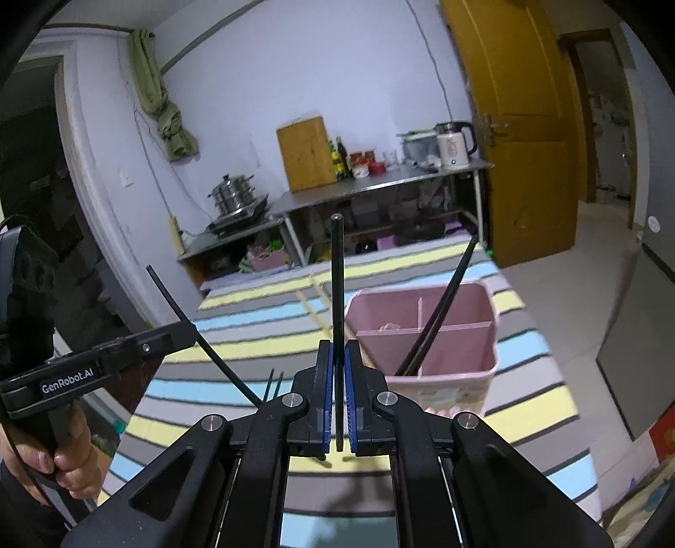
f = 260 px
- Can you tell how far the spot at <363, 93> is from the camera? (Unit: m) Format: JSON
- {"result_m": 1.28}
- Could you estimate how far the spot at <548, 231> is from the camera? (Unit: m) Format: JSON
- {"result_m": 1.30}
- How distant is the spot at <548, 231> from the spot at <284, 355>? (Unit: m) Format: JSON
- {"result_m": 1.83}
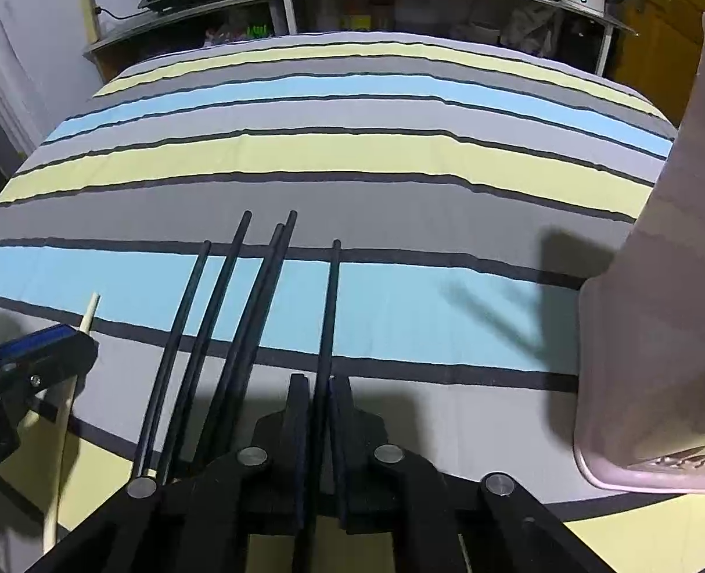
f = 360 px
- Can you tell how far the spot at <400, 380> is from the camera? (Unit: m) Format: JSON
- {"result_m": 0.13}
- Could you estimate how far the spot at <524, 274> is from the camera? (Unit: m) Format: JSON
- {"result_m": 0.15}
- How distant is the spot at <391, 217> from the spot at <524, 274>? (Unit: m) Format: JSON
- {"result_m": 0.07}
